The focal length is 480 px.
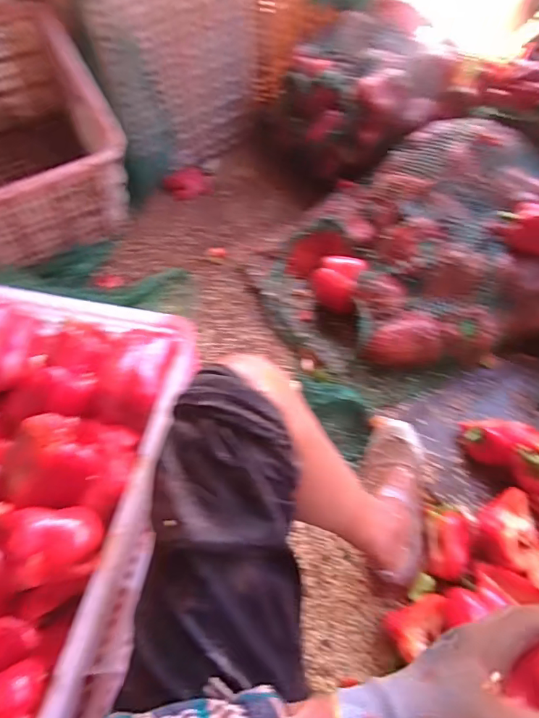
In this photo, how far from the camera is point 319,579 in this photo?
2.297ft

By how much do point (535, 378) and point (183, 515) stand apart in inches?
27.54

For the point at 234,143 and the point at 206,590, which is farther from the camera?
the point at 234,143

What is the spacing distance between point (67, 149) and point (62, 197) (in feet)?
0.96

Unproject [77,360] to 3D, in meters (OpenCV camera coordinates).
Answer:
(-0.234, 0.001, 0.583)

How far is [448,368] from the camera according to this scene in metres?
0.82

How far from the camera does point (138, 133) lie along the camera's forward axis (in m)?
1.08

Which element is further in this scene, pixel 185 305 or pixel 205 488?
pixel 185 305

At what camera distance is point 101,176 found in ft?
2.93

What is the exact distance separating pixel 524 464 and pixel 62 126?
112.5cm

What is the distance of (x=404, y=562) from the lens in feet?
2.16

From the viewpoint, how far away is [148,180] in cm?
117.1

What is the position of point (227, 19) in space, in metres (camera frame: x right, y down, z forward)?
(-0.091, -0.731, 1.032)

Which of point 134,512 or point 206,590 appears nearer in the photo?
point 206,590

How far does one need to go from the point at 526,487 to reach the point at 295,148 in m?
0.91

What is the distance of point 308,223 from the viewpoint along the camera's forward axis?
1.00 meters

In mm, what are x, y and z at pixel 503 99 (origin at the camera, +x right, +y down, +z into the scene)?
(418, -464, 858)

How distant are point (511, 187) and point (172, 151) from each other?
0.78m

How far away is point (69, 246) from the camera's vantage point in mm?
1041

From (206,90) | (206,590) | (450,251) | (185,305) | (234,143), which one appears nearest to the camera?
(206,590)

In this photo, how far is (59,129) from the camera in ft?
3.50

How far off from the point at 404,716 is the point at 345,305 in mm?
652

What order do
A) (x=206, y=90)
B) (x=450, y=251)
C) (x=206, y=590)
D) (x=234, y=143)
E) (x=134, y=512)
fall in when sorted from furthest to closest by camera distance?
(x=234, y=143)
(x=206, y=90)
(x=450, y=251)
(x=134, y=512)
(x=206, y=590)
